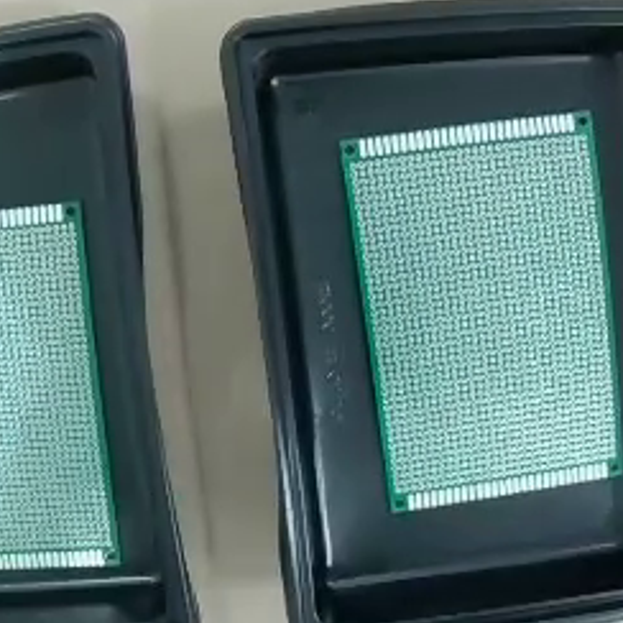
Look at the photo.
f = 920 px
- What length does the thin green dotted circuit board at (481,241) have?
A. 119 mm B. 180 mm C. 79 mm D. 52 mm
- A. 119 mm
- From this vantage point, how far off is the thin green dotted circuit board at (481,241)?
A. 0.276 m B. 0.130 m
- A. 0.276 m
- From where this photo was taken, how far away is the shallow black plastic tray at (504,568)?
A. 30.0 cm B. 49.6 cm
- A. 30.0 cm
